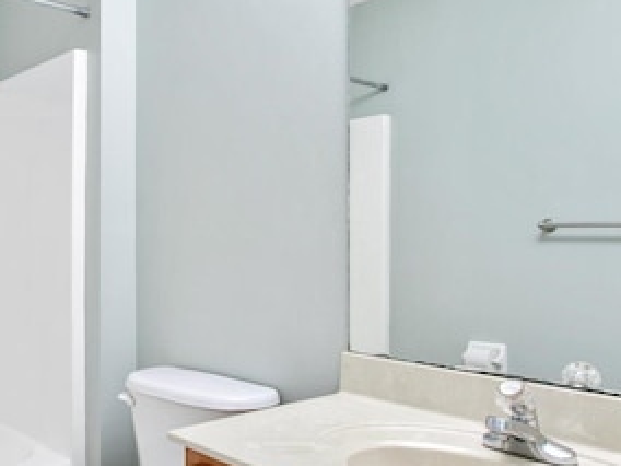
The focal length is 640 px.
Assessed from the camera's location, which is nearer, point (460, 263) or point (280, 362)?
point (460, 263)

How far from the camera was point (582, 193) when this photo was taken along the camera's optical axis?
52.7 inches

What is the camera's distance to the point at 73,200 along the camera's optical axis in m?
2.13

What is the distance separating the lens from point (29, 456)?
216cm

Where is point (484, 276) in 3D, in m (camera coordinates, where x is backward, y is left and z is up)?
(-1.47, -0.34, -0.09)

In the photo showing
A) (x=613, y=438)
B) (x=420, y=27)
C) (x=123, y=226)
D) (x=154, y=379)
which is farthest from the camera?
(x=123, y=226)

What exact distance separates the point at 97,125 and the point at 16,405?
3.85ft

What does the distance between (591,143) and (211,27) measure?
1097 millimetres

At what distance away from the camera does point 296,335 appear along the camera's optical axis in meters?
1.75

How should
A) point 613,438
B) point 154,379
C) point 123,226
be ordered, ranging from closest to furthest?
point 613,438 → point 154,379 → point 123,226

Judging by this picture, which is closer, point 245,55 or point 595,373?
point 595,373

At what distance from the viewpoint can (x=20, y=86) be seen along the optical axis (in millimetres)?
2376

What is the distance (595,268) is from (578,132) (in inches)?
9.9

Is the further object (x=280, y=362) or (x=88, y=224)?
(x=88, y=224)

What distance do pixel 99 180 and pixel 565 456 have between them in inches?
60.6

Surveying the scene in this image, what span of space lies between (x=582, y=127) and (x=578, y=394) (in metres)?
0.49

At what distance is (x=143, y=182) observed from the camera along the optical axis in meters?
2.18

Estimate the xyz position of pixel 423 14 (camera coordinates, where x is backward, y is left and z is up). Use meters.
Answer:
(-1.55, -0.24, 0.50)

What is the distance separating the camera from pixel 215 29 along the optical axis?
1.92 metres

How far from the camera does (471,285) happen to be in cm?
148

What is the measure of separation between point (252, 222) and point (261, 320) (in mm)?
278

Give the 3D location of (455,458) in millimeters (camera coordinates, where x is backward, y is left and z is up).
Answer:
(-1282, -246, -408)

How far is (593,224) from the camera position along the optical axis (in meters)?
1.33
